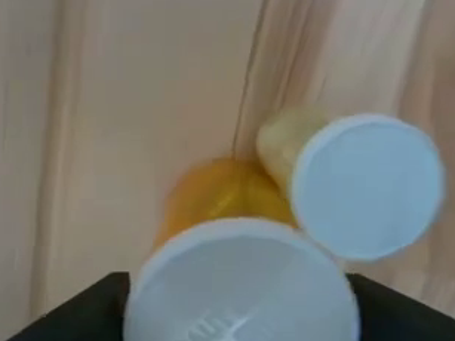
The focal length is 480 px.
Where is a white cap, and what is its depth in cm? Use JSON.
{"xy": [242, 329], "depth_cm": 8.7}
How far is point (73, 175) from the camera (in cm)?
14.4
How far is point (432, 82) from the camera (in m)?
0.134
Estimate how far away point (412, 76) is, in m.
0.133
